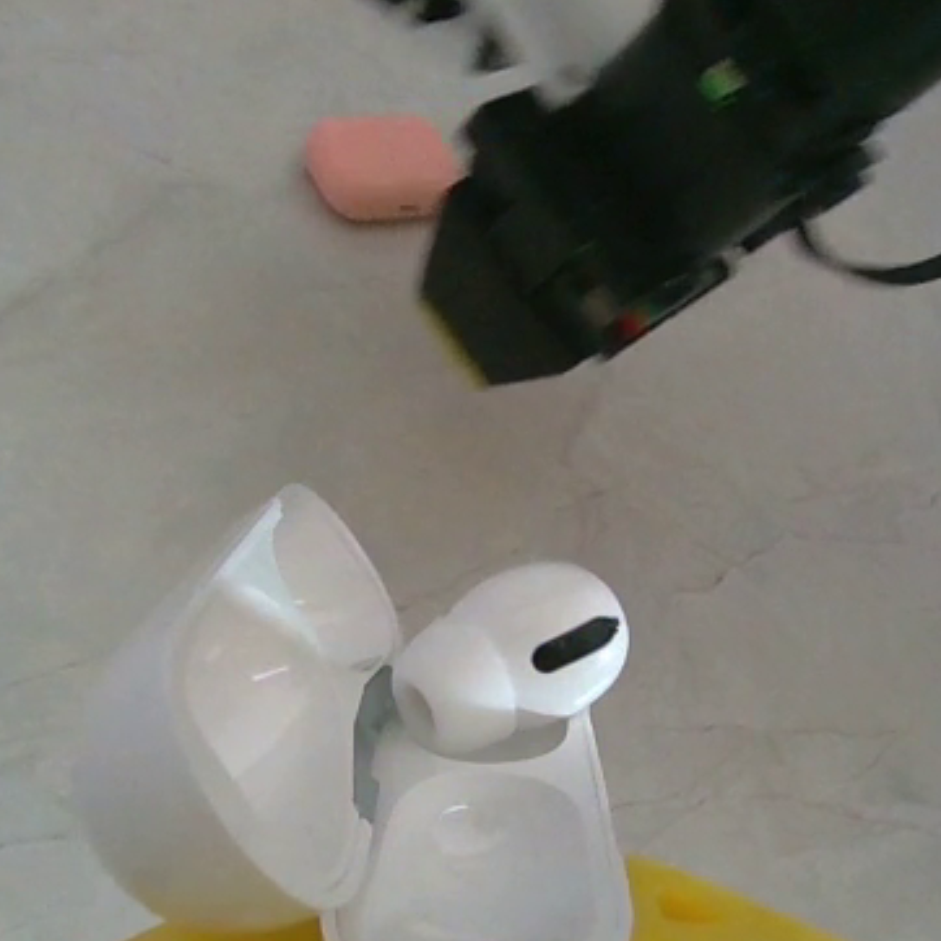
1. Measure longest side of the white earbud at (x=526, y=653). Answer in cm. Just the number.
2.2
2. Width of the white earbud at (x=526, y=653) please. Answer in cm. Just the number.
1.4
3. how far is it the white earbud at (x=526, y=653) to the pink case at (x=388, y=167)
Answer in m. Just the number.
0.336
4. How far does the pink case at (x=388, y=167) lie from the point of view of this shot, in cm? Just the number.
38.8
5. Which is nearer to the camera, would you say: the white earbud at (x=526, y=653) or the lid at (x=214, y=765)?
lid
